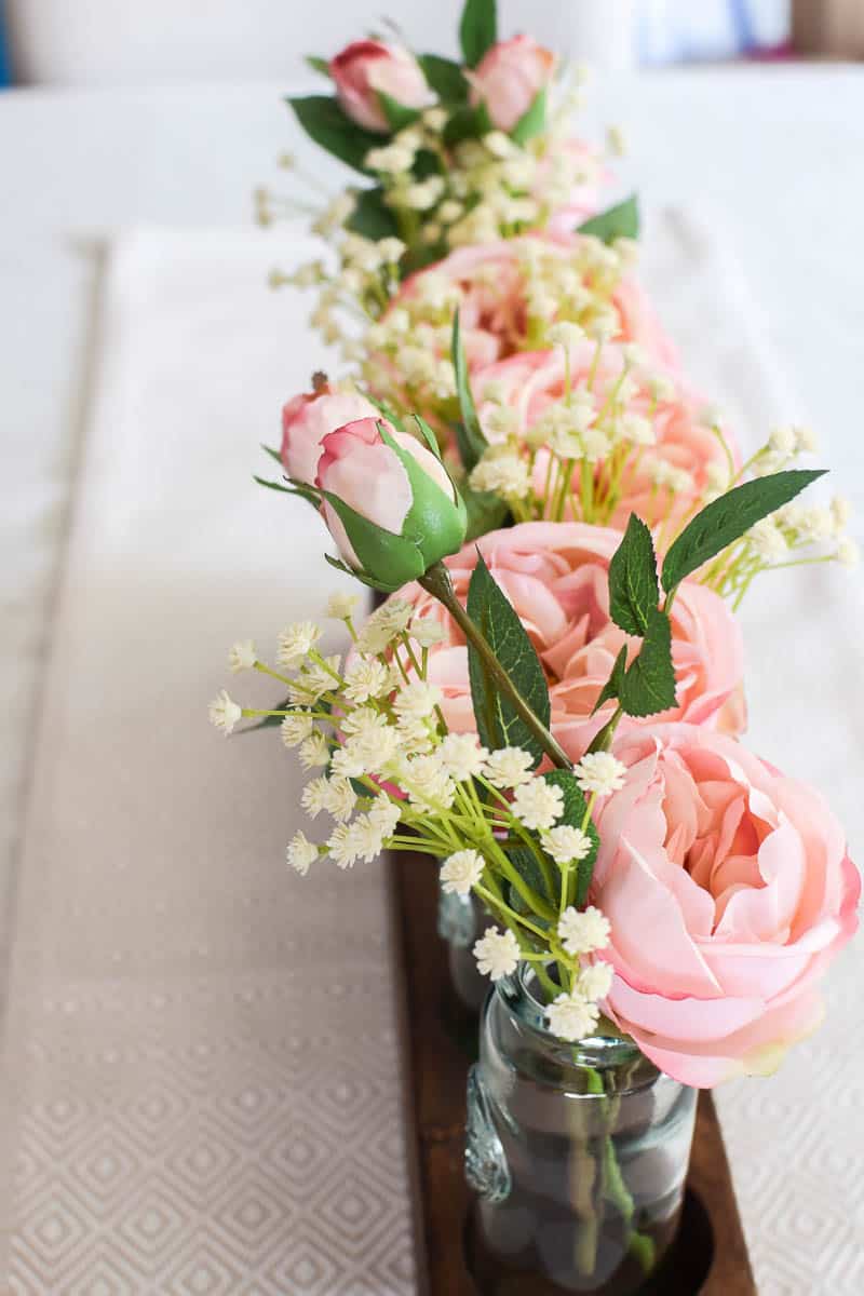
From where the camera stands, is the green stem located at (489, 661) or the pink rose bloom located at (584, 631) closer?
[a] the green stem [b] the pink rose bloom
a
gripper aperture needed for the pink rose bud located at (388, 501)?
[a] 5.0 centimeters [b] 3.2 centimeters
b
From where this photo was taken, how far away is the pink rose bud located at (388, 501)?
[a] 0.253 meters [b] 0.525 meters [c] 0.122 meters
b
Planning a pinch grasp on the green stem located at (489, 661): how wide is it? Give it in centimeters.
0.4 centimeters
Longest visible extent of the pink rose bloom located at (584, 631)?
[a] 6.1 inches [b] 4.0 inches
b
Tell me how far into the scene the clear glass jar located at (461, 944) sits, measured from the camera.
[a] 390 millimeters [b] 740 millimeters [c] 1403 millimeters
b
